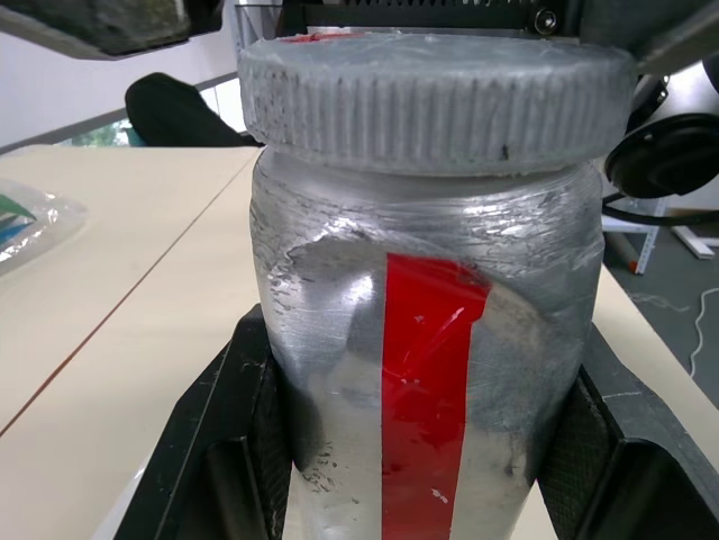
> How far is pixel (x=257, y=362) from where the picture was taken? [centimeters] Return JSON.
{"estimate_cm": 7}
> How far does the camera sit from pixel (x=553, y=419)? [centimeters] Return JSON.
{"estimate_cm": 7}
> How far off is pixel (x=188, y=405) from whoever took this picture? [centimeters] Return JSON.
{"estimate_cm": 6}
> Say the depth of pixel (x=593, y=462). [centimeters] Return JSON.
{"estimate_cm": 6}
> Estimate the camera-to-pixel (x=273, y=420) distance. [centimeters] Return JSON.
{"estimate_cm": 7}
